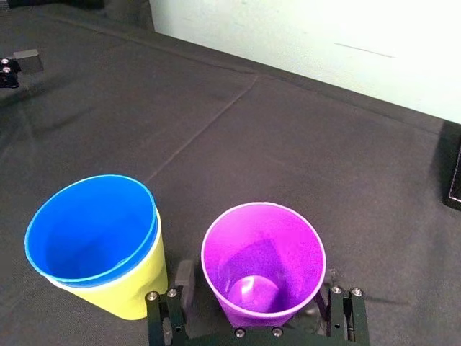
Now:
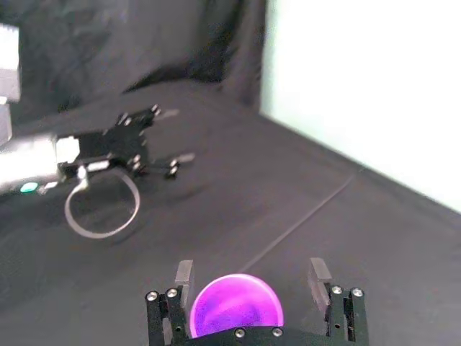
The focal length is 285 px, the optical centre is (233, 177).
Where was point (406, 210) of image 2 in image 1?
[314, 100]
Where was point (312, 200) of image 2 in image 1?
[216, 104]
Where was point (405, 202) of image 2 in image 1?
[312, 92]
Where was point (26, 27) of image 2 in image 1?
out of view
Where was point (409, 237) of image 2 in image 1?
[319, 122]
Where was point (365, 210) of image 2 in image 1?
[273, 105]
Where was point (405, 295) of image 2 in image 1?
[320, 174]
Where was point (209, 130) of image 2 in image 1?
[89, 53]
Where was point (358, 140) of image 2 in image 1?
[267, 60]
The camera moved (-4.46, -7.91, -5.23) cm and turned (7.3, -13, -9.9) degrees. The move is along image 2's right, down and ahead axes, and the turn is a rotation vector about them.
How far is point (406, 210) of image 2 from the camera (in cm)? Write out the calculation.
Same point in image 1: (314, 100)
Lens distortion: small
Without the rotation = (314, 100) rotated by (-7.3, 13, 9.9) degrees = (397, 154)
Disparity in y = 154 - 210 = -56 px
Pixels from centre = 154 - 177 = -23 px
Depth = (focal length * move down - pixels from centre * move ahead) / disparity = (285 * (-7.91) - (-23) * (-5.23)) / (-56) = (-2254.35 - 120.29) / (-56) = -2374.64 / (-56) = 42.4 cm
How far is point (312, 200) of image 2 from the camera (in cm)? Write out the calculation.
Same point in image 1: (216, 104)
Lens distortion: small
Without the rotation = (216, 104) rotated by (-7.3, 13, 9.9) degrees = (290, 145)
Disparity in y = 145 - 200 = -55 px
Pixels from centre = 145 - 177 = -32 px
Depth = (focal length * move down - pixels from centre * move ahead) / disparity = (285 * (-7.91) - (-32) * (-5.23)) / (-55) = (-2254.35 - 167.36) / (-55) = -2421.71 / (-55) = 44.0 cm
